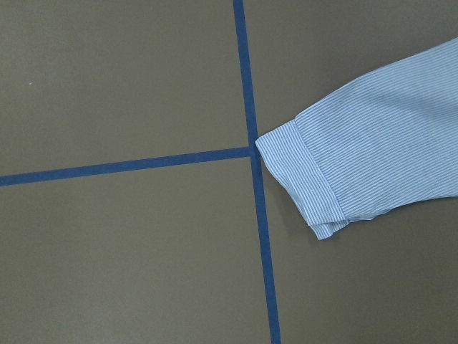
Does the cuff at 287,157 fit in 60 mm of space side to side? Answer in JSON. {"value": true}
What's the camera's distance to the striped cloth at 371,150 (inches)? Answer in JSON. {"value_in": 12.6}
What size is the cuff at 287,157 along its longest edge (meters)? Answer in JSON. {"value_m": 0.114}
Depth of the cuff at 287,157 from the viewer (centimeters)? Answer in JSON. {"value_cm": 32.1}
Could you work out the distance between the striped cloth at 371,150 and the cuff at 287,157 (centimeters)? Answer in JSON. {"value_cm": 8.0}
